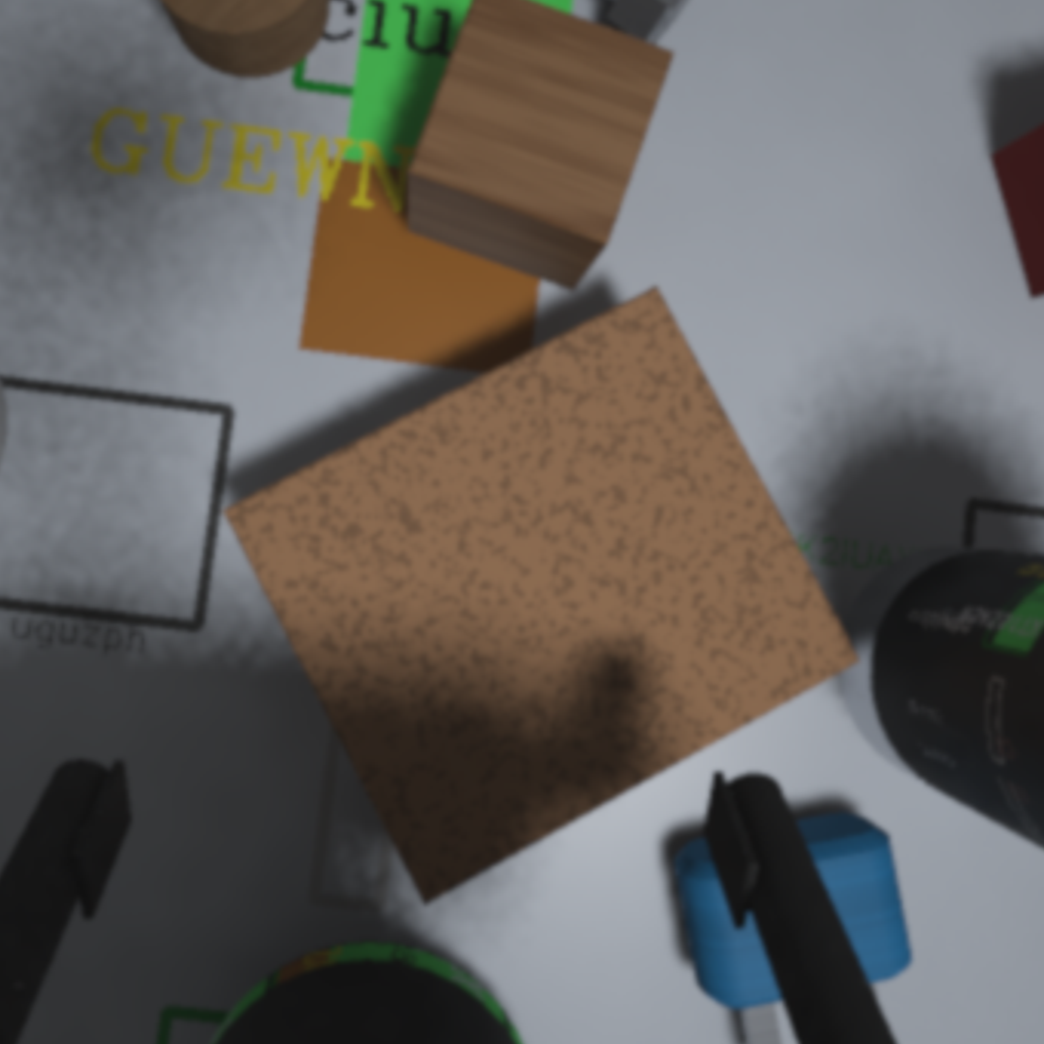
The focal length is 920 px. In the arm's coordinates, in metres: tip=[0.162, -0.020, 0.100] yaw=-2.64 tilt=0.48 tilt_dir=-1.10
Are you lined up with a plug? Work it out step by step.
Plug: pixel (738, 956)
Spot straight below the gripper: (418, 722)
Error right in the picture ≈ 0.066 m
Error up in the picture ≈ -0.049 m
Picture right, in the arm's axes = (cos(yaw), sin(yaw)) = (cos(-2.64), sin(-2.64)) = (-0.877, -0.481)
Picture up, in the arm's axes = (-sin(yaw), cos(yaw)) = (0.481, -0.877)
Move = error right · picture right + error up · picture up = 0.066 · (-0.877, -0.481) + (-0.049) · (0.481, -0.877) = (-0.081, 0.011) m
Goal = tip + move = (0.162, -0.020) + (-0.081, 0.011) = (0.081, -0.009) m
Length of the move = √((-0.081)² + 0.011²) = 0.082 m
Lined up (within 0.02 m)? 0.082 ≥ 0.02, so no
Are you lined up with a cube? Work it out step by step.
Cube: pixel (532, 136)
Spot straight below the gripper: (418, 722)
Error right in the picture ≈ 0.018 m
Error up in the picture ≈ 0.112 m
Picture right, in the arm's axes = (cos(yaw), sin(yaw)) = (cos(-2.64), sin(-2.64)) = (-0.877, -0.481)
Picture up, in the arm's axes = (-sin(yaw), cos(yaw)) = (0.481, -0.877)
Move = error right · picture right + error up · picture up = 0.018 · (-0.877, -0.481) + 0.112 · (0.481, -0.877) = (0.038, -0.107) m
Goal = tip + move = (0.162, -0.020) + (0.038, -0.107) = (0.200, -0.127) m
Length of the move = √(0.038² + (-0.107)²) = 0.114 m
Lined up (within 0.02 m)? 0.114 ≥ 0.02, so no
